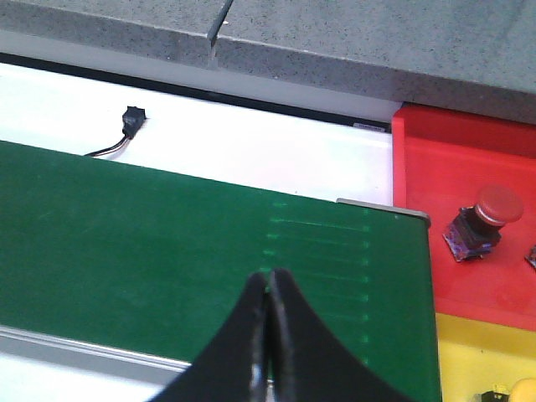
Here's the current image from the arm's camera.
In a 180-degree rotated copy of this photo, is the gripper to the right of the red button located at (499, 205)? yes
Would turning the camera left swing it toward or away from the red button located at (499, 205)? away from
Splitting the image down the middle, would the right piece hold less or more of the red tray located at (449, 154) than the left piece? more
